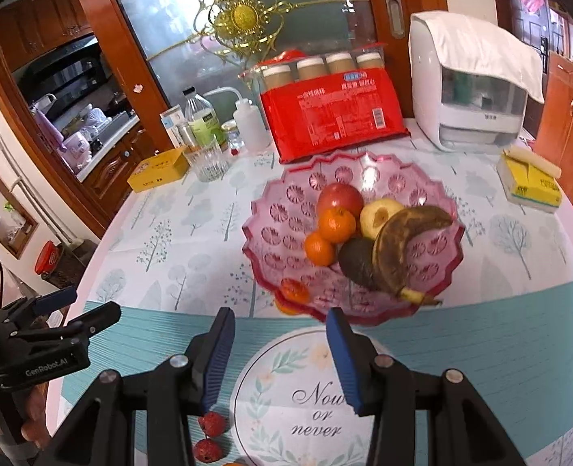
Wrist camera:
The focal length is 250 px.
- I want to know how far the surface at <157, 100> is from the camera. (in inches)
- I'd estimate 23 inches.
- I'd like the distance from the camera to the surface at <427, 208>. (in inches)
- Depth: 10 inches.
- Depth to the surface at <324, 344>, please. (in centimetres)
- Its depth is about 27 centimetres.
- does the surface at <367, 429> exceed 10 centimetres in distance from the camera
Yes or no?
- Yes
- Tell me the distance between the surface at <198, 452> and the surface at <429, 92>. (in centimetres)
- 67 centimetres or so.
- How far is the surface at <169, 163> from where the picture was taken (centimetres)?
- Looks like 57 centimetres.
